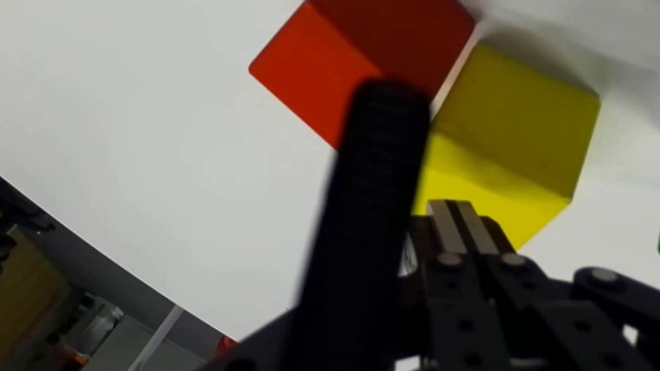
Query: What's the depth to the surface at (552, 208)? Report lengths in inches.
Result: Around 6.7 inches
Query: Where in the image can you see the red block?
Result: (377, 30)
